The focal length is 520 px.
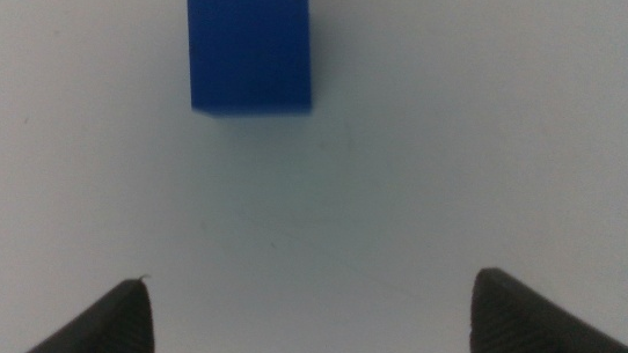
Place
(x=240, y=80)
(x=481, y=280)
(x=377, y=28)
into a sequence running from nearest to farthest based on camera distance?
(x=481, y=280) → (x=240, y=80) → (x=377, y=28)

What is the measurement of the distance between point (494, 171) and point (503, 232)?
0.03 metres

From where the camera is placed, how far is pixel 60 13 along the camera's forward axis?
0.26m

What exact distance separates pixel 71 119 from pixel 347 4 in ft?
0.49

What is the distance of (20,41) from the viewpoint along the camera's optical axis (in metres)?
0.26

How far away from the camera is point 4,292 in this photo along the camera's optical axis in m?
0.27

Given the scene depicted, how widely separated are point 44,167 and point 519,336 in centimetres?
24.3

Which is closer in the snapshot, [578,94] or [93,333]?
[93,333]

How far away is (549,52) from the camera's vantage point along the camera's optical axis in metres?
0.26

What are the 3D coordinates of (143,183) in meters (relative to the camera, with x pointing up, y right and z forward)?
(-0.004, -0.087, 0.265)

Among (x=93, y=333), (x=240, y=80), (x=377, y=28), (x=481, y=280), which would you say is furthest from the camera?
(x=377, y=28)

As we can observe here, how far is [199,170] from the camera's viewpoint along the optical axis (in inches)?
10.46

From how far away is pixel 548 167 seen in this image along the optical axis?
26.7 cm

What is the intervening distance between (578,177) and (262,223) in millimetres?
159

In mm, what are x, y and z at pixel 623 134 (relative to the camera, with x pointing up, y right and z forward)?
(21, 153, 266)

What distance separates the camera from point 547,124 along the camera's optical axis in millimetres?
266

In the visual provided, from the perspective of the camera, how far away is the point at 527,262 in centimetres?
26.9

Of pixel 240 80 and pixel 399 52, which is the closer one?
pixel 240 80

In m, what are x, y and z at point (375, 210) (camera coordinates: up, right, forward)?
(-0.017, 0.031, 0.268)

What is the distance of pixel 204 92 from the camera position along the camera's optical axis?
21.2 cm

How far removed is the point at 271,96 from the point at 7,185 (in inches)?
6.04

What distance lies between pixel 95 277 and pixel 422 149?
179mm

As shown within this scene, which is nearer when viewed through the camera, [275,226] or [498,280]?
[498,280]
